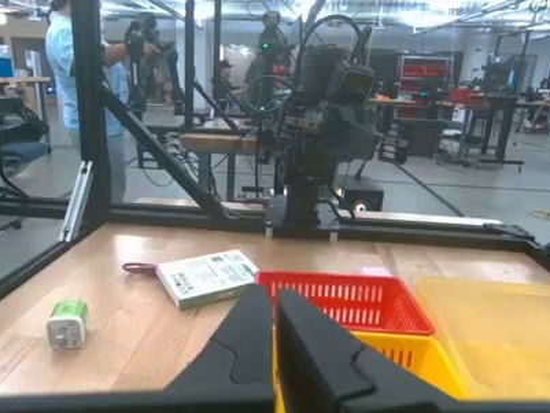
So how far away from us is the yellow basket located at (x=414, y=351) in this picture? 361 millimeters
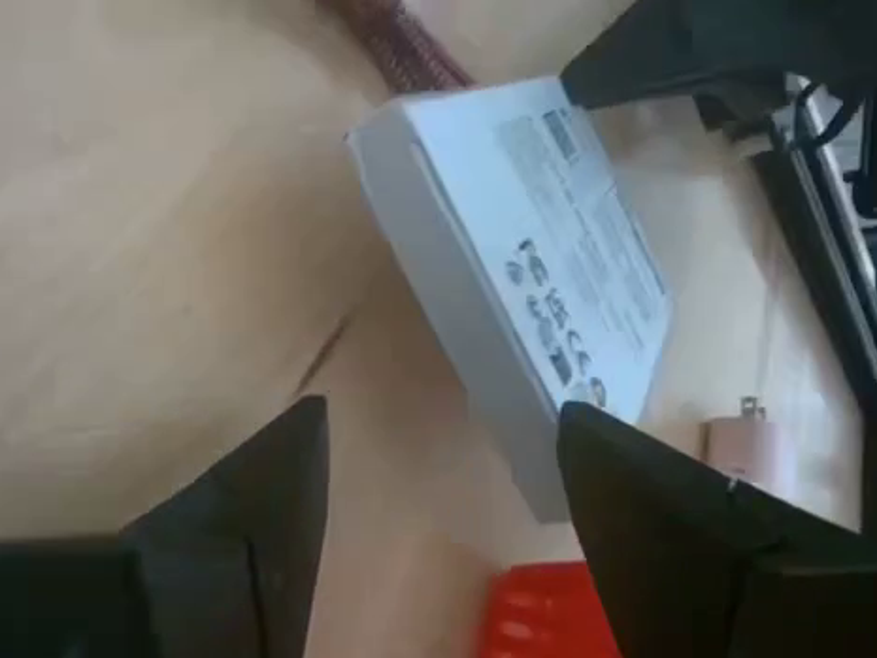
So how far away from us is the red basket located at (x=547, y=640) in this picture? 145 millimeters
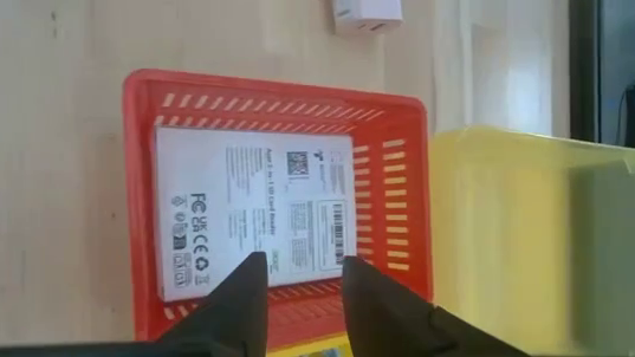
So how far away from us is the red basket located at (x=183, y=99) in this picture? 164 millimeters
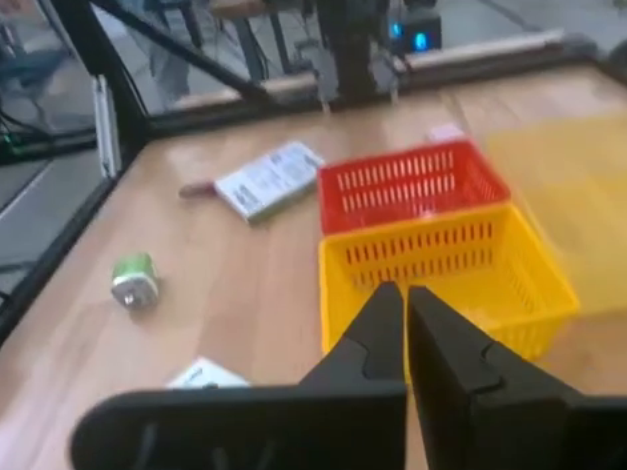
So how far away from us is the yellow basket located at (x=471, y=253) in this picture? 354 millimeters
